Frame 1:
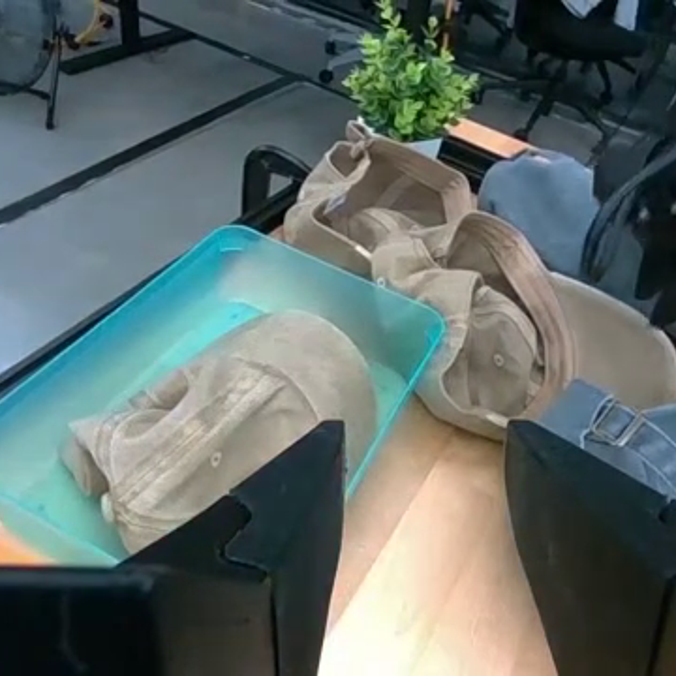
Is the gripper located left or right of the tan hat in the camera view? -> right
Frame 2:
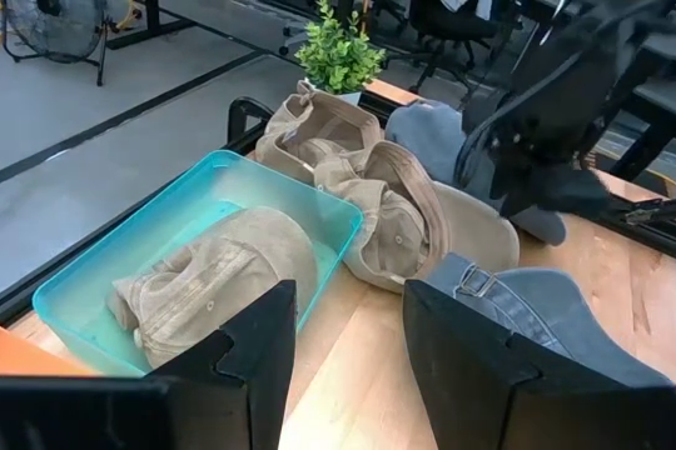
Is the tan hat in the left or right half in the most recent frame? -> left
